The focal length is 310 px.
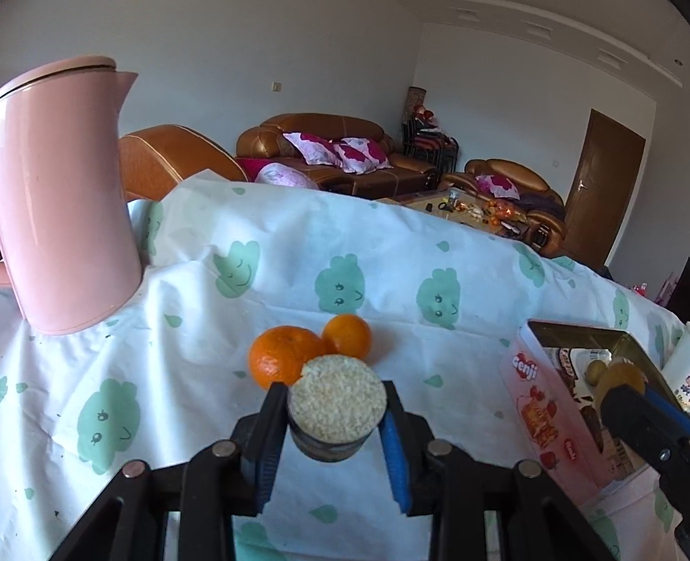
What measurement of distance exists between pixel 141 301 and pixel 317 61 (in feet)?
10.593

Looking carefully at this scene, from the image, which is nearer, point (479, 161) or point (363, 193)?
point (363, 193)

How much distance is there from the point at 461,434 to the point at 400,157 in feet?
12.001

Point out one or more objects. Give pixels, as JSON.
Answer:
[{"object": "pink kettle", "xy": [60, 196]}]

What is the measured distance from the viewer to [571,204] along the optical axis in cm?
328.6

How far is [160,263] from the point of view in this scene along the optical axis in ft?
0.853

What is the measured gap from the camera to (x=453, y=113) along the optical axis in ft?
12.412

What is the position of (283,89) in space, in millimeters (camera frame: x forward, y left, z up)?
(2422, 538, 1798)

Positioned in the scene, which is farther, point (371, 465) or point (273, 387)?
point (371, 465)

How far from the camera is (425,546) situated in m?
0.104

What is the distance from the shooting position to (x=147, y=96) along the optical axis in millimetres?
1510

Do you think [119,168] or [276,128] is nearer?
[119,168]

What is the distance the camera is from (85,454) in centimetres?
9.7

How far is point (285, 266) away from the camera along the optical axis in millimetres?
269

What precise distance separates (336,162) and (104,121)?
2312 mm

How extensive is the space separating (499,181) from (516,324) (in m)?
3.533

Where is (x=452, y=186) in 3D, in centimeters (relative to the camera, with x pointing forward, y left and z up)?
(327.3, -123.7, 110.3)

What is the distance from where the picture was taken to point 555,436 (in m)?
0.144
